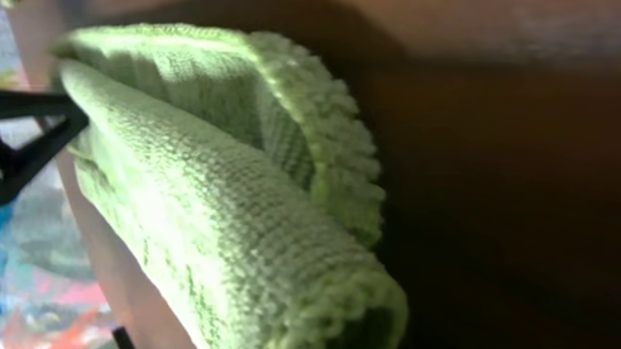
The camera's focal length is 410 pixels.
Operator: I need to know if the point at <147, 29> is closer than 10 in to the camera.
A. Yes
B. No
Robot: A
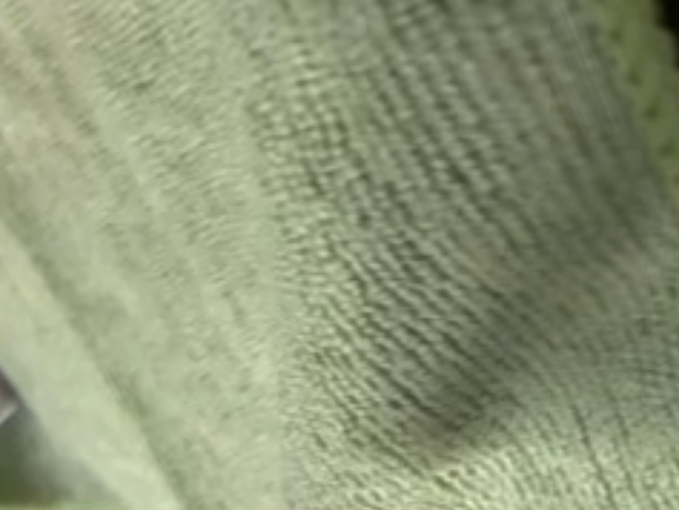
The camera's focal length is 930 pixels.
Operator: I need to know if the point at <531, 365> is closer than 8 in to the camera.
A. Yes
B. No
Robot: A
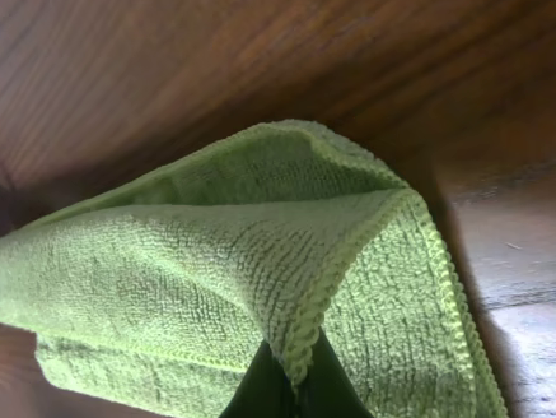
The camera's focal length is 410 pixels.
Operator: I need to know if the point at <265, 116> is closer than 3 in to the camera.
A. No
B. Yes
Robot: A
